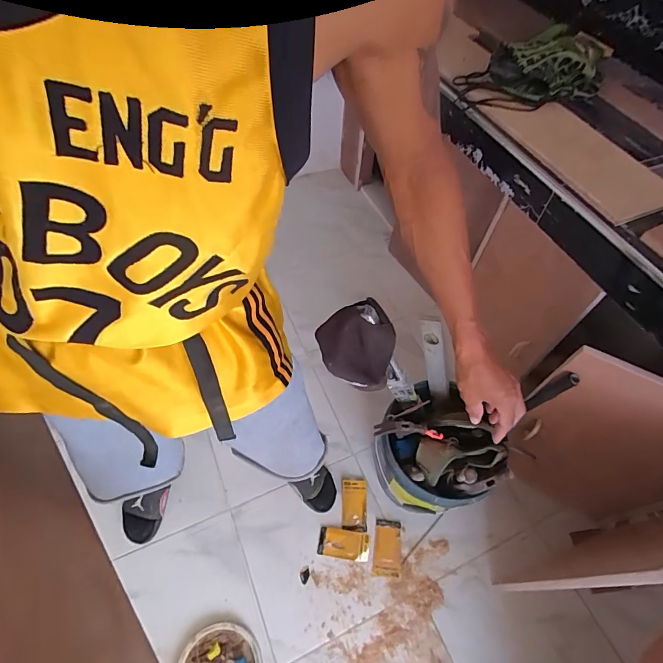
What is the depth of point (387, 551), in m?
1.083
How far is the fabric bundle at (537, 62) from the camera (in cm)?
93.5
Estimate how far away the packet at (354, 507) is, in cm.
114.2
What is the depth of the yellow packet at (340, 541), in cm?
108.5
